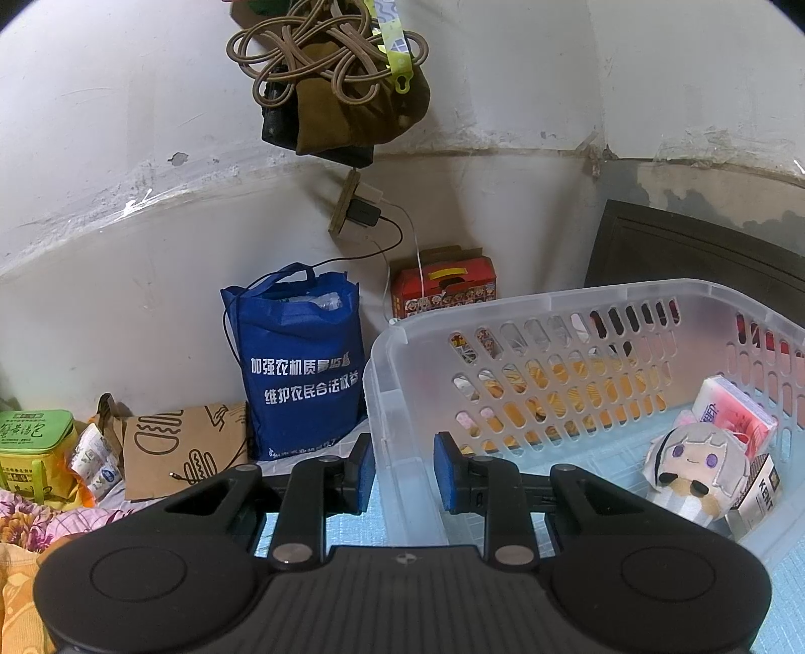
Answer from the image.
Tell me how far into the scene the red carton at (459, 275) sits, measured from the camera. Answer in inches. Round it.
roughly 35 in
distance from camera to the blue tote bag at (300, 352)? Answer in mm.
roughly 665 mm
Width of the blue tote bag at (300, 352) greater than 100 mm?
yes
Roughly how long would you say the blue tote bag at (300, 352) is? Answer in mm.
roughly 374 mm
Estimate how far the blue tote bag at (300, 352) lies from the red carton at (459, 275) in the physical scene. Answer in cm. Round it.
roughly 43 cm
